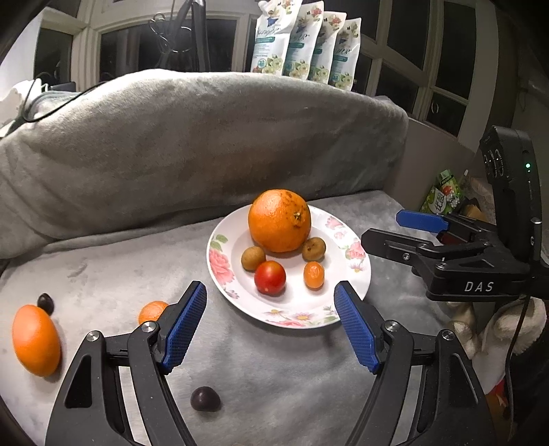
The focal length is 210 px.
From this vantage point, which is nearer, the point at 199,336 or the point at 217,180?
the point at 199,336

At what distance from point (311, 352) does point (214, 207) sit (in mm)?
217

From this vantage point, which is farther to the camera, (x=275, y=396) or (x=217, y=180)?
(x=217, y=180)

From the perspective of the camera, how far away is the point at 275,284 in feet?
0.65

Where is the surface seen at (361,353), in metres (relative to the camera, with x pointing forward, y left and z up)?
(0.070, -0.038, -0.052)

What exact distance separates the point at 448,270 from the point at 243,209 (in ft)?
0.76

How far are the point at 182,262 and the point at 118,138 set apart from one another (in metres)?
0.16

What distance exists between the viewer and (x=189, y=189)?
0.24 meters

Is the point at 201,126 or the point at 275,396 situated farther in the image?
the point at 201,126

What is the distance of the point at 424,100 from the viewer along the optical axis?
4.013ft

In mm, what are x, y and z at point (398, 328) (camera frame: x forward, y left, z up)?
(68, -53, -41)

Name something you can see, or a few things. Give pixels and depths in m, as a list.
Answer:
- kumquat (314,274): 0.212 m
- small mandarin (153,311): 0.148 m
- white floral plate (356,274): 0.213 m
- cherry tomato (269,277): 0.197 m
- grey blanket-covered backrest (192,144): 0.206 m

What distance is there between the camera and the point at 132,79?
0.489ft

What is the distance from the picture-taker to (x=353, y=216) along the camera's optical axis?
334mm

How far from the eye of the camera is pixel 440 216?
6.29 inches

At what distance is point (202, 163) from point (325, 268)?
0.621 feet

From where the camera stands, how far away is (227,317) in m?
0.19

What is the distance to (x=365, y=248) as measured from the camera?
0.467 feet
